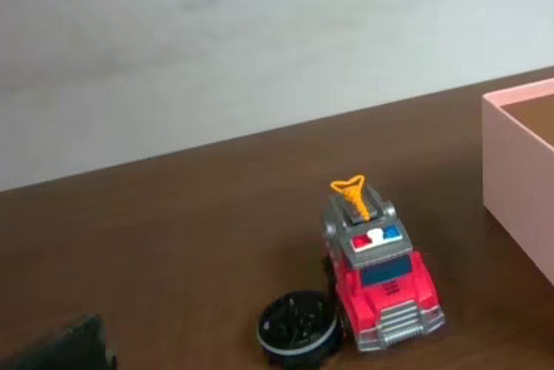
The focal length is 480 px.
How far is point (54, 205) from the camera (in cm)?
54.1
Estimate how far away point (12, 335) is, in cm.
36.6
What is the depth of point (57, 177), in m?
0.606
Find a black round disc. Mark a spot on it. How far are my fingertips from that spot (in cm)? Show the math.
Where the fingertips would meet: at (339, 337), depth ≈ 9.5 cm
Black round disc: at (299, 329), depth ≈ 30.3 cm
Ahead = object depth − fingertip depth = 30.3 − 9.5 = 20.8 cm
Right of the fingertips ≈ -2.7 cm
Down from the fingertips ≈ 6.8 cm
Distance = √(ahead² + right² + down²) = √(20.8² + (-2.7)² + 6.8²) = 22.0 cm
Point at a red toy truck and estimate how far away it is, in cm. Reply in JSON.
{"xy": [373, 275], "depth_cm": 28.5}
